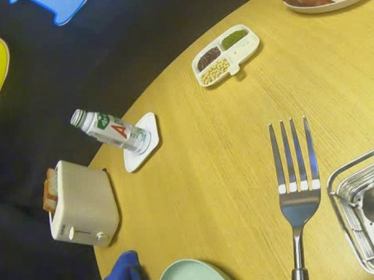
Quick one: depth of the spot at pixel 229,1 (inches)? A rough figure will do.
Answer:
28 in
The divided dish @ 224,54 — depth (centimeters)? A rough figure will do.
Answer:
60 cm
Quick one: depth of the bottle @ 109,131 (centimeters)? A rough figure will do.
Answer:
61 cm
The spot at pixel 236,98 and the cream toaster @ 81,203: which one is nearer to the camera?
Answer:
the spot at pixel 236,98
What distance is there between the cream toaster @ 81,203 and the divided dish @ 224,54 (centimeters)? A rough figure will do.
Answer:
50 cm
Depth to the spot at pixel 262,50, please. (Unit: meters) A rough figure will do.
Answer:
0.53 m
